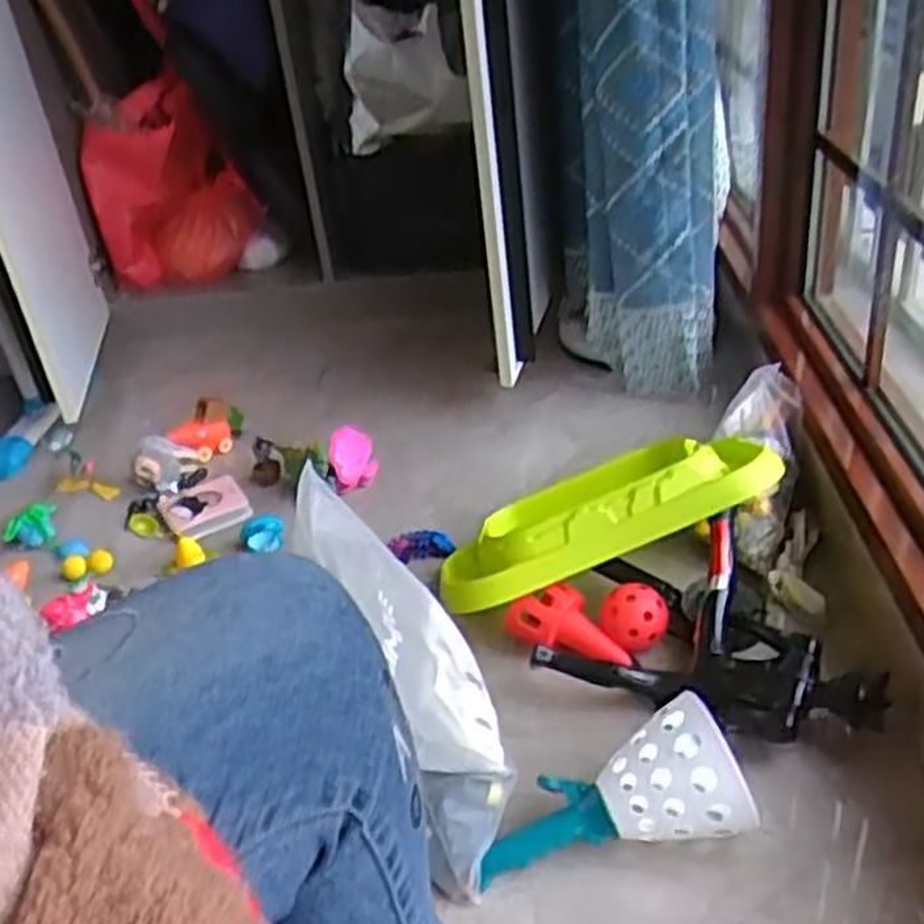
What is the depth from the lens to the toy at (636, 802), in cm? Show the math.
Opposite edges: (479, 871), (757, 809)
Real span across the view: about 24.7 cm
Apparent span = sqrt((757 - 479)^2 + (871 - 809)^2) = 285 px
Focal length: about 970 px
Distance from the camera = focal length * real span / apparent span = 970 * 24.7 / 285 = 84.1 cm
